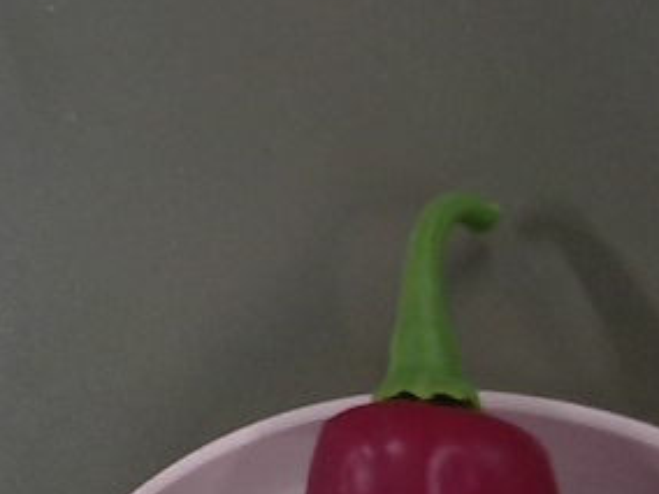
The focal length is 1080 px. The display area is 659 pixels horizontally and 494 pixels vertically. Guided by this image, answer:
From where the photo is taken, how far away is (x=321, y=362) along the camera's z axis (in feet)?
0.725

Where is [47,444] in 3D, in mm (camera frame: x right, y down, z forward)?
(-63, 44, 237)

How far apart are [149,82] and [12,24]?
0.140 ft

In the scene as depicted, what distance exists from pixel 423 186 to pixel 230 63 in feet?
0.173

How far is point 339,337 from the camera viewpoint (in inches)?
8.68

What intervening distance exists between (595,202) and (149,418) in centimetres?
10.2

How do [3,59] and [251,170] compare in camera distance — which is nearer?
[251,170]

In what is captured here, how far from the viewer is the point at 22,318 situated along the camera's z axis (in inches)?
9.59

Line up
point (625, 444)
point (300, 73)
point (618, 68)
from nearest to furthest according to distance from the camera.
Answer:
point (625, 444) → point (618, 68) → point (300, 73)

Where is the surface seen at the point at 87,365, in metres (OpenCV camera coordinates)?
(-0.054, 0.026, 0.237)

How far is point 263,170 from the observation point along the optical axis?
9.07 inches

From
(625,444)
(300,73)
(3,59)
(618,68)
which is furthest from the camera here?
(3,59)

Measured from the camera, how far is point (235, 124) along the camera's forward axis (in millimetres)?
234

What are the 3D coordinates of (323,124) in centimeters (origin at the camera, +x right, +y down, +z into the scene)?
(-0.1, -2.6, 22.8)

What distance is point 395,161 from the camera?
0.222 metres

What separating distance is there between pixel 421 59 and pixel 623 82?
0.131ft

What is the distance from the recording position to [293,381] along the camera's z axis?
22.2cm

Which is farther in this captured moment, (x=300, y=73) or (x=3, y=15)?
(x=3, y=15)

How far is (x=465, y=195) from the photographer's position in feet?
0.701

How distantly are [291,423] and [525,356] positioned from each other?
0.160ft

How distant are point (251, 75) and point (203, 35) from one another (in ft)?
0.052

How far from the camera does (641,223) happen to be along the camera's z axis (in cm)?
20.6
